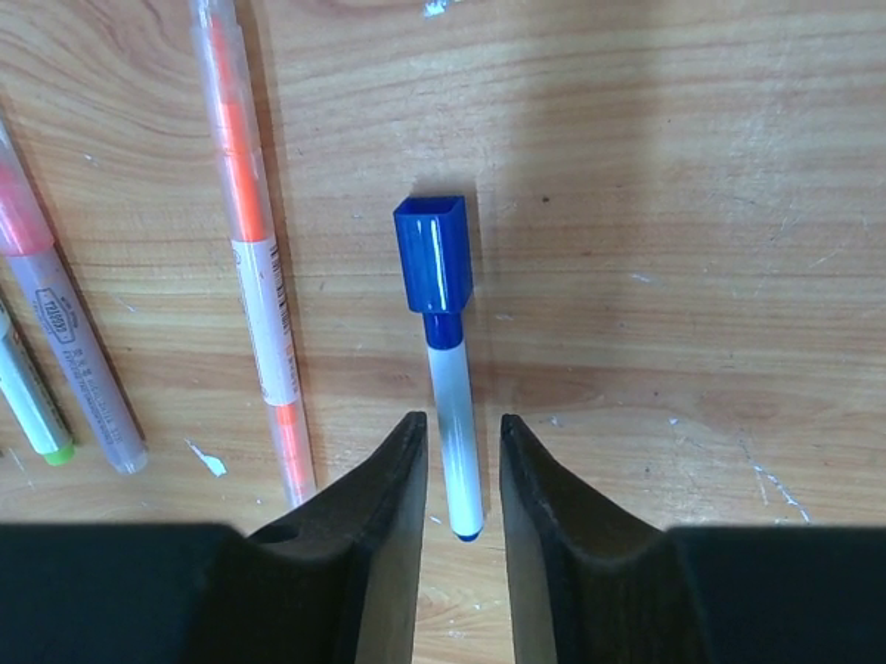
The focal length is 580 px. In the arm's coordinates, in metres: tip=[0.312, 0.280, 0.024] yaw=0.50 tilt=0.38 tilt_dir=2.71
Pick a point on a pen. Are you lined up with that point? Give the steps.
Pen: at (217, 36)
Going straight down, the gripper lands at: (443, 426)
Error right in the picture: about -0.045 m
Error up in the picture: about 0.089 m
Picture right, in the arm's axes = (cos(yaw), sin(yaw)) = (cos(0.50), sin(0.50)) = (0.878, 0.479)
Picture up, in the arm's axes = (-sin(yaw), cos(yaw)) = (-0.479, 0.878)
Move = error right * picture right + error up * picture up = -0.045 * (0.878, 0.479) + 0.089 * (-0.479, 0.878) = (-0.082, 0.057) m
New position = tip + move = (0.312, 0.280) + (-0.082, 0.057) = (0.230, 0.337) m
Length of the move = sqrt((-0.082)^2 + 0.057^2) = 0.100 m
Lined up (within 0.02 m)? 0.100 >= 0.02, so no
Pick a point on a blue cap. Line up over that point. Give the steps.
Blue cap: at (431, 227)
Going straight down, the gripper lands at: (443, 426)
Error right in the picture: about 0.000 m
Error up in the picture: about 0.057 m
Picture right, in the arm's axes = (cos(yaw), sin(yaw)) = (cos(0.50), sin(0.50)) = (0.878, 0.479)
Picture up, in the arm's axes = (-sin(yaw), cos(yaw)) = (-0.479, 0.878)
Move = error right * picture right + error up * picture up = 0.000 * (0.878, 0.479) + 0.057 * (-0.479, 0.878) = (-0.027, 0.050) m
New position = tip + move = (0.312, 0.280) + (-0.027, 0.050) = (0.285, 0.330) m
Length of the move = sqrt((-0.027)^2 + 0.050^2) = 0.057 m
Lined up already (within 0.02 m)? 0.057 >= 0.02, so no
